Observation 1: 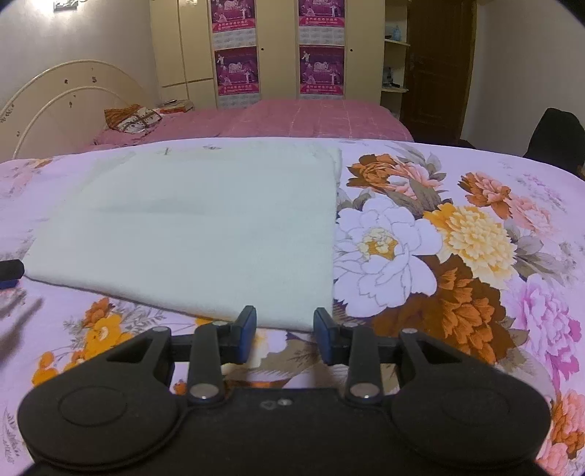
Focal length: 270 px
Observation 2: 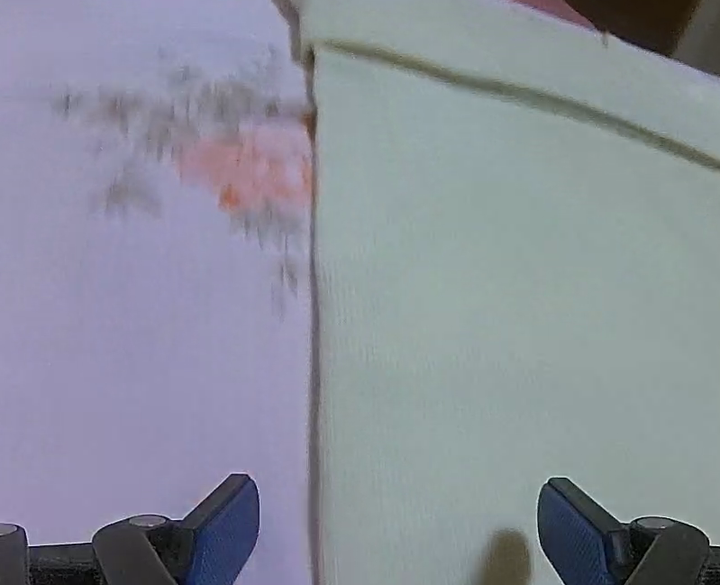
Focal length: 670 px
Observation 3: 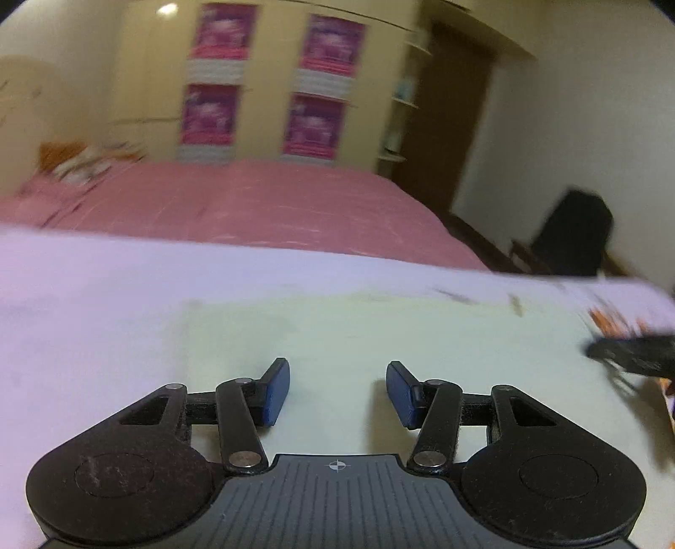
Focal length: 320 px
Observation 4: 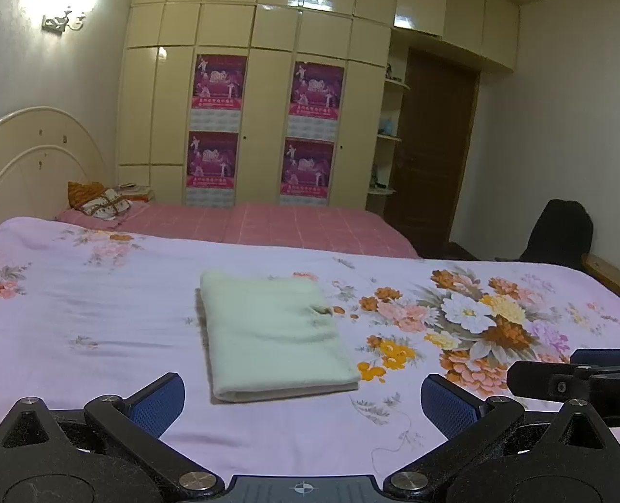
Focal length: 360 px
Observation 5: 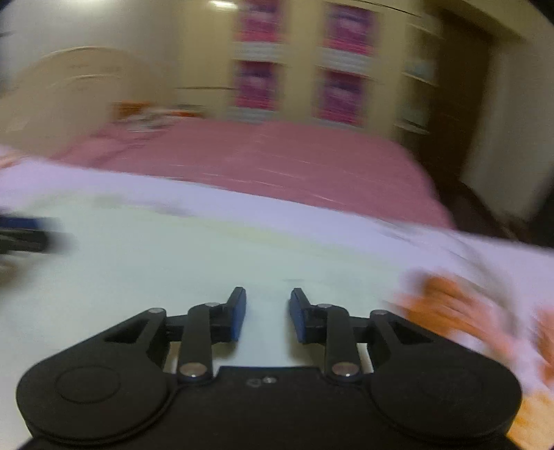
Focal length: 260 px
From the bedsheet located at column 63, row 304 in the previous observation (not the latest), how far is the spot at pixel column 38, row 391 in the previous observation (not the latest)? 21.1cm
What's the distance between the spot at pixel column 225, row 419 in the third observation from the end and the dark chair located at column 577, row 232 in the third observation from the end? 247.7cm
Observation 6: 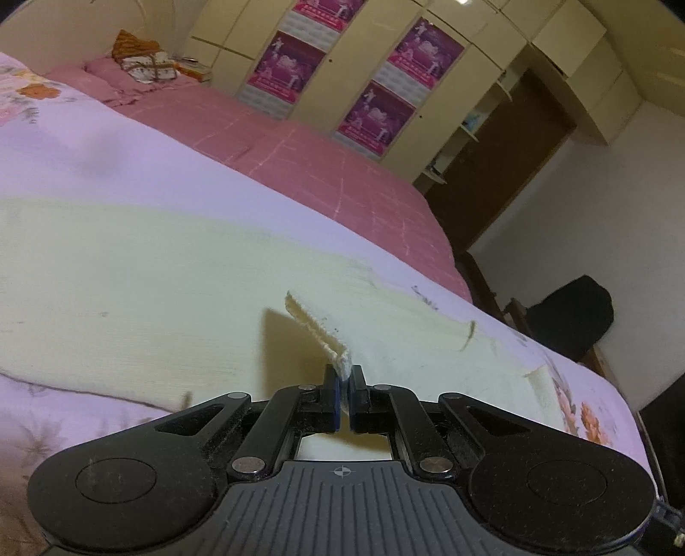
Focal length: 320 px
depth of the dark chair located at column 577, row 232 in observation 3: 173.7cm
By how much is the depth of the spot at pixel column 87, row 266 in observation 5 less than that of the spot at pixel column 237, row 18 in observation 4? 208.9cm
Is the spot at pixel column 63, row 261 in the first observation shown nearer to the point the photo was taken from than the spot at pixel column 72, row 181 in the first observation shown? yes
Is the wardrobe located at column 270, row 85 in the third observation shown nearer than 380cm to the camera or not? yes
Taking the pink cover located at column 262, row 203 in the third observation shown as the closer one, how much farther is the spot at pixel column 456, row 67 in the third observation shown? 120.3cm
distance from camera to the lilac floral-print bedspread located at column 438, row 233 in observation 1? 24.3cm
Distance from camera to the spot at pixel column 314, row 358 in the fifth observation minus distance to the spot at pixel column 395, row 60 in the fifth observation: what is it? -153.4cm
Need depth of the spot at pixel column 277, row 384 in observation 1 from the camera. 14.9cm
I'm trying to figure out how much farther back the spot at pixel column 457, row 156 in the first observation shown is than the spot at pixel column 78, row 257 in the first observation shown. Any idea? 15.2cm
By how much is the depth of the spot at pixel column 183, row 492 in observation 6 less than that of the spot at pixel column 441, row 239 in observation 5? 19.5cm
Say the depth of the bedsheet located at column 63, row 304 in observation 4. 51.2cm
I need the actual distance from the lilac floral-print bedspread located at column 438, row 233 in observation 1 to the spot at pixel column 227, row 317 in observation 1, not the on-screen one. 21.1cm
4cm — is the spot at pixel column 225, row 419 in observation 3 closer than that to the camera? no
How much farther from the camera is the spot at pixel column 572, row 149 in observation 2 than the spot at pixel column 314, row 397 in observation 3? 16.3cm
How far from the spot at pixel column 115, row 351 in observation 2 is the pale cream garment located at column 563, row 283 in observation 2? 14.9cm
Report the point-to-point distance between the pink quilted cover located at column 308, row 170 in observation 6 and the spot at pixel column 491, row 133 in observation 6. 227.7cm
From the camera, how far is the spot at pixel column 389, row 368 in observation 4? 52.2cm
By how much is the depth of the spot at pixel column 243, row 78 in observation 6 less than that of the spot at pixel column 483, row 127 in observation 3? 94.3cm
